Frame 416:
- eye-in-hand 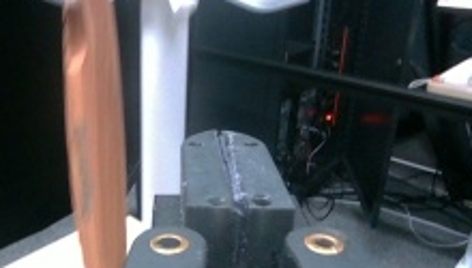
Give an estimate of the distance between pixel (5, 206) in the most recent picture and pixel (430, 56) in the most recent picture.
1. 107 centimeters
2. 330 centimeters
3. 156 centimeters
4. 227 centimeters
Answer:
3.
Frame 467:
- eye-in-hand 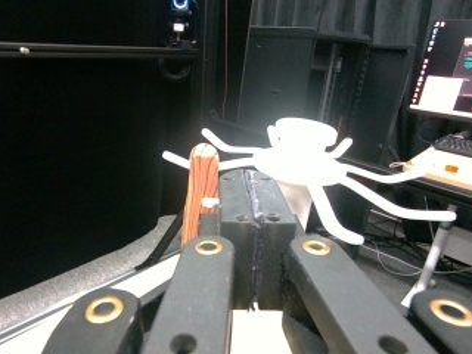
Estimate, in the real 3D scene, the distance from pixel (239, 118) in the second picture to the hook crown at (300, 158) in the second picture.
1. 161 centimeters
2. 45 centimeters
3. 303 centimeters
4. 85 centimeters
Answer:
1.
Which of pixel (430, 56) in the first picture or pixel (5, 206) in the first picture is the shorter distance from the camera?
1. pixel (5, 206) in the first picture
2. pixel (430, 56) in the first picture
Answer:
1.
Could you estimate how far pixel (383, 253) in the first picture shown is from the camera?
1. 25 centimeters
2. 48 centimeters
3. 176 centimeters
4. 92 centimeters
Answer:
3.
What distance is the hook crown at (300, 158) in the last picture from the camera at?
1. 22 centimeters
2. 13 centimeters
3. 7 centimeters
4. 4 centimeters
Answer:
2.
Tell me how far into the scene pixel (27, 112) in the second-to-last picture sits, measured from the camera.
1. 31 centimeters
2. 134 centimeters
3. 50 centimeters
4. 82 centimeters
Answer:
2.
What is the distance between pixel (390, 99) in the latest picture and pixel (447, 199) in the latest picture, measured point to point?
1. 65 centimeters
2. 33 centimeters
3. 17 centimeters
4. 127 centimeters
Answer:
1.
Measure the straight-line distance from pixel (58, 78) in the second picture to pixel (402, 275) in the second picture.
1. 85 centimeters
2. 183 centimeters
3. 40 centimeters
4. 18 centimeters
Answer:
2.
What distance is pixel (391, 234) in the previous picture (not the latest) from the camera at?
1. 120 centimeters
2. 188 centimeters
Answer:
2.
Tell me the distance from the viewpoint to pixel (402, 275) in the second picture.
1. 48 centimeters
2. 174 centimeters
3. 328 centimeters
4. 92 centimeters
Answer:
2.
